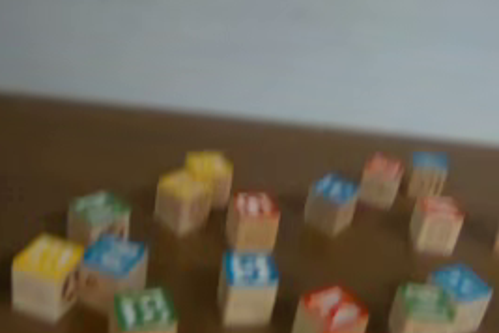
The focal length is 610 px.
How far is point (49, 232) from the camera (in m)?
0.43
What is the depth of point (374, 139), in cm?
65.9
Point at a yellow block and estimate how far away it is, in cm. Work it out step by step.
Pixel: (49, 259)
Edge pixels: (25, 250), (75, 266)
Size in pixels = √((75 - 25)² + (266 - 250)²) = 52 px
Actual size ≈ 3.3 cm
Distance = focal length × actual size / size in pixels = 610 × 3.3 / 52 = 38.7 cm
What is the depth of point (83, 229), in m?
0.40
